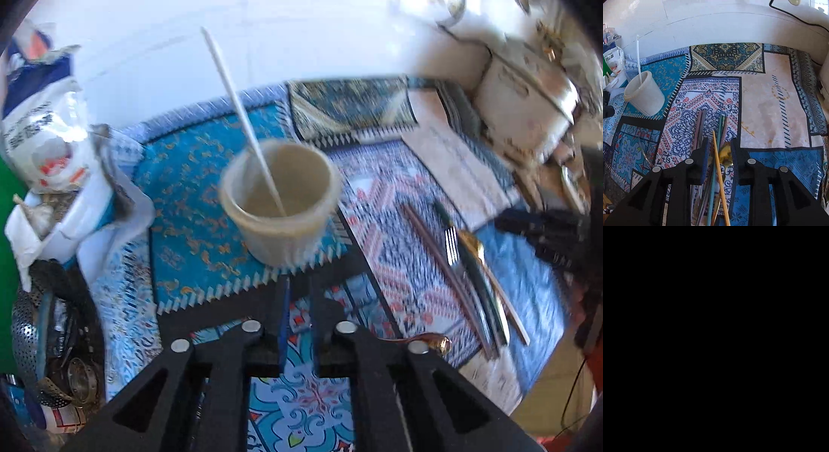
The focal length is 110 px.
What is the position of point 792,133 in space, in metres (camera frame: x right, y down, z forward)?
(0.162, 0.044, 0.182)

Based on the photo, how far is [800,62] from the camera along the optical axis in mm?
236

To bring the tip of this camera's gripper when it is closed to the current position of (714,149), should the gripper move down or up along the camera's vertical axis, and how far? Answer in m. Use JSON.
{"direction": "down", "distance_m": 0.023}

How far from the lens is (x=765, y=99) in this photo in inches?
9.31

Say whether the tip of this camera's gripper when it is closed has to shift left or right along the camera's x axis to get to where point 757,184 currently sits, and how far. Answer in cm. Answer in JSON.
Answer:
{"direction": "right", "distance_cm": 2.2}

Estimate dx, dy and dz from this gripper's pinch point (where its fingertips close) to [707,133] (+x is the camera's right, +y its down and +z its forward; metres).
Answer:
(-0.021, 0.003, 0.084)

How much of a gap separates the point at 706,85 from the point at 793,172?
0.959 feet

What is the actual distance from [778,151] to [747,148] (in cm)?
6.5

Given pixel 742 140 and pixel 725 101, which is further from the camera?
pixel 725 101

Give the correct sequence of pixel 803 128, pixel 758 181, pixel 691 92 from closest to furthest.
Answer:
pixel 758 181 < pixel 803 128 < pixel 691 92

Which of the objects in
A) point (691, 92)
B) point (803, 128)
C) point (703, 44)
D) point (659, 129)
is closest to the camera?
point (803, 128)

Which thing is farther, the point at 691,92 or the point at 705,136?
the point at 691,92

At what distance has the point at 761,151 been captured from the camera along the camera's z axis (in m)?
0.178

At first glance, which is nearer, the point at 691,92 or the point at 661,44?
the point at 691,92

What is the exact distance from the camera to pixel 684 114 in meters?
0.247

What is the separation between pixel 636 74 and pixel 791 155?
1.907ft

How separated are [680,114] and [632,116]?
0.619 feet

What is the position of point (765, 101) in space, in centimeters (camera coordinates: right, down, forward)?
(11.6, -2.7, 23.4)

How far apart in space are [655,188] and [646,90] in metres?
0.220

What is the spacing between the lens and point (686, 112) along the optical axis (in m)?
0.248

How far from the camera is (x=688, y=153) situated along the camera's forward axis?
196mm

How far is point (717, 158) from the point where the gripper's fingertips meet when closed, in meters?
0.057

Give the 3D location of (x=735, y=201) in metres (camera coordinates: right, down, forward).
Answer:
(0.033, 0.153, 0.135)

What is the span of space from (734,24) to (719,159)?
1.161 feet

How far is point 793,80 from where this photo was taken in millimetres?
262

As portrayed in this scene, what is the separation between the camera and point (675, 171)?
0.213 ft

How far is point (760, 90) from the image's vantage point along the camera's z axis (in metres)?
0.253
